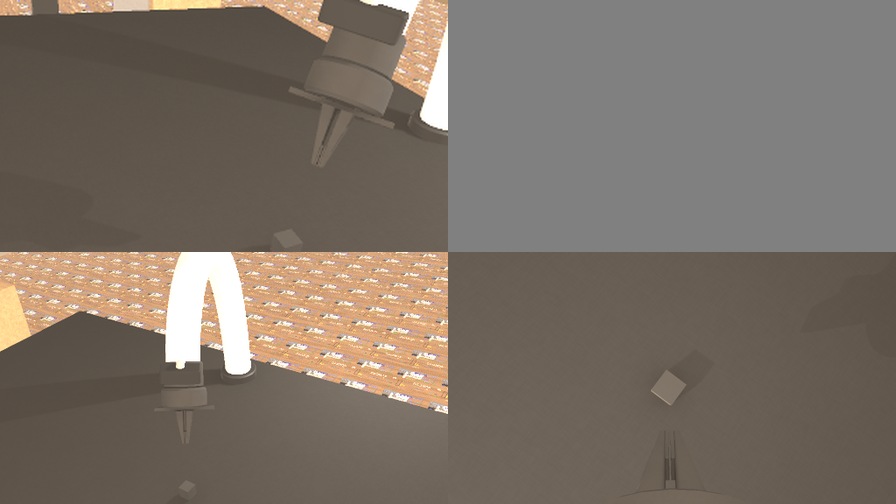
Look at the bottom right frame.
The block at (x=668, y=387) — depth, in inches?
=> 8.6in
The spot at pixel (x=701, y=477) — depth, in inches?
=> 9.2in
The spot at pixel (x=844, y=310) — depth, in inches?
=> 10.5in
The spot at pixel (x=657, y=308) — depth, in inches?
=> 9.8in
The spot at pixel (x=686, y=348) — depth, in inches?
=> 9.7in
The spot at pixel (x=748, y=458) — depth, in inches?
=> 9.5in
